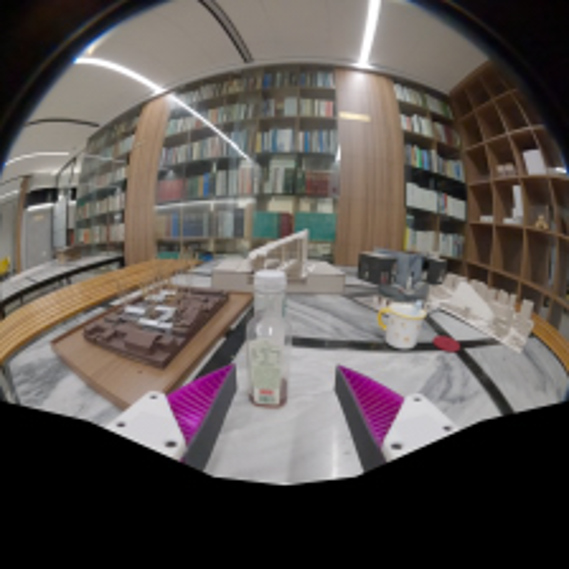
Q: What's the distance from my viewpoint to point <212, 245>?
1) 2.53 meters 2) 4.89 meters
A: 1
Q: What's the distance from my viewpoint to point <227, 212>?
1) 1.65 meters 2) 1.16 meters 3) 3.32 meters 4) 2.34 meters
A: 4
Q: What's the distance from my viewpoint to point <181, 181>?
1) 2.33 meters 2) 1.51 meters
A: 1
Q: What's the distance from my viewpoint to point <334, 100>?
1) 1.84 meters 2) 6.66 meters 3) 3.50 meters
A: 1
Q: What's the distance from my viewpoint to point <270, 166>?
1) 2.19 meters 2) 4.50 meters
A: 1
